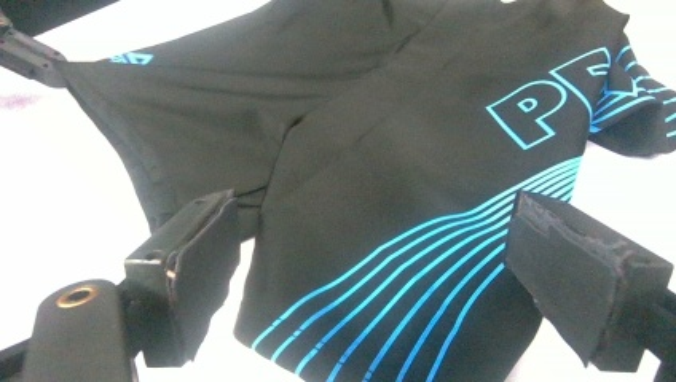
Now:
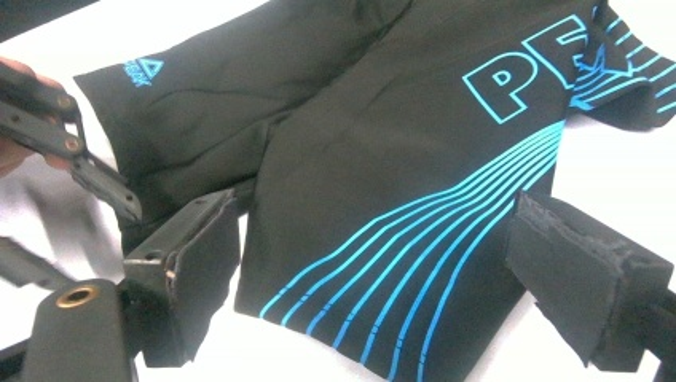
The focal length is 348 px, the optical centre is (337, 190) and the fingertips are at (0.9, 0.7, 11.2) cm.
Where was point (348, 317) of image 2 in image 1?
[341, 359]
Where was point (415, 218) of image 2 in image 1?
[426, 244]
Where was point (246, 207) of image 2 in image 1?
[253, 232]
